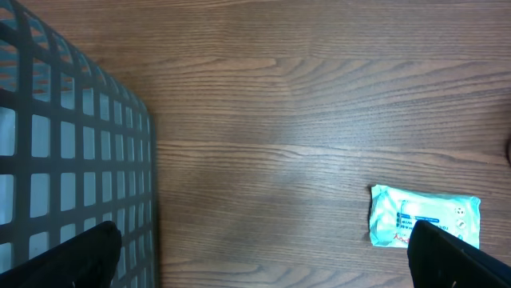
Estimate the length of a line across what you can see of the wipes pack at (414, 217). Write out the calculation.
Real span ≈ 12.6 cm
Edge pixels: (370, 215), (479, 221)
Span in the image = √((479 - 370)² + (221 - 215)²) = 109 px
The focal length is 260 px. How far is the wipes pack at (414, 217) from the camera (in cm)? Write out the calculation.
Distance from the camera = focal length · real span / span in the image = 260 · 12.6 / 109 = 30.1 cm
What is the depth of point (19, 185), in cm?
14.5
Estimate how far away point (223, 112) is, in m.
0.369
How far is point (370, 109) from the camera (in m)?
0.350
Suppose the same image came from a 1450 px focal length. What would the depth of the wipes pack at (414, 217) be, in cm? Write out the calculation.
Distance from the camera = focal length · real span / span in the image = 1450 · 12.6 / 109 = 167.6 cm
